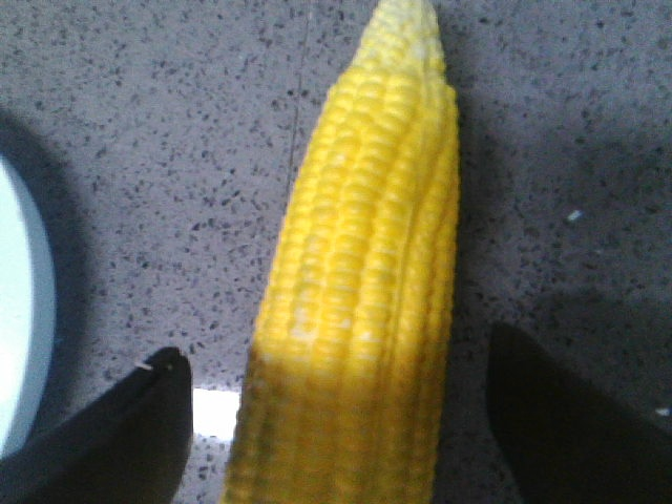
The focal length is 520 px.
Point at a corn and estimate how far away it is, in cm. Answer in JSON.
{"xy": [339, 414], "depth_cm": 10.9}
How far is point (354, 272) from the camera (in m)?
0.116
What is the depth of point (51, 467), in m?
0.071
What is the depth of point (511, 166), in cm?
15.7
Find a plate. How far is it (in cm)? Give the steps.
Location: (26, 270)
Edge pixels: (27, 190), (27, 436)
Size in pixels = 436 − 190 = 246 px
Actual size ≈ 8.3 cm
Depth = focal length × actual size ÷ size in pixels = 520 × 8.3 ÷ 246 = 17.5 cm
